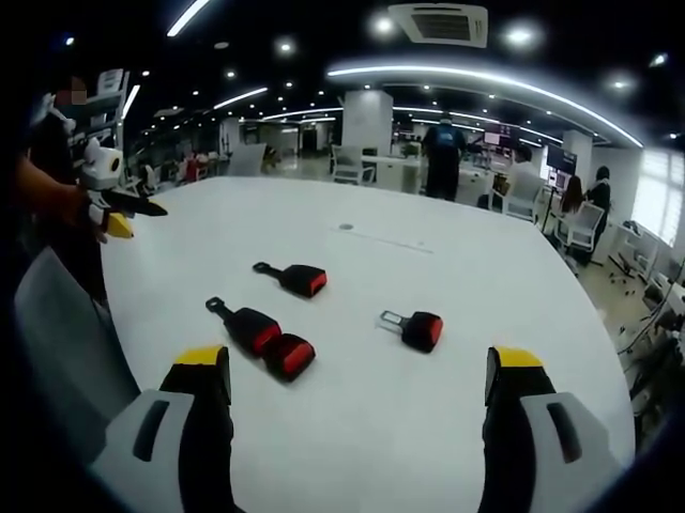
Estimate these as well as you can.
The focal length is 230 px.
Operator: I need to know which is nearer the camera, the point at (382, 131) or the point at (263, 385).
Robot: point at (263, 385)
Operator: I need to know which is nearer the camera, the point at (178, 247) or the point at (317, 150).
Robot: point at (178, 247)
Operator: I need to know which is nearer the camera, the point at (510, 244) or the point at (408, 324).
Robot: point at (408, 324)
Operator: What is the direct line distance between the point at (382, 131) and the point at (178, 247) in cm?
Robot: 547.3
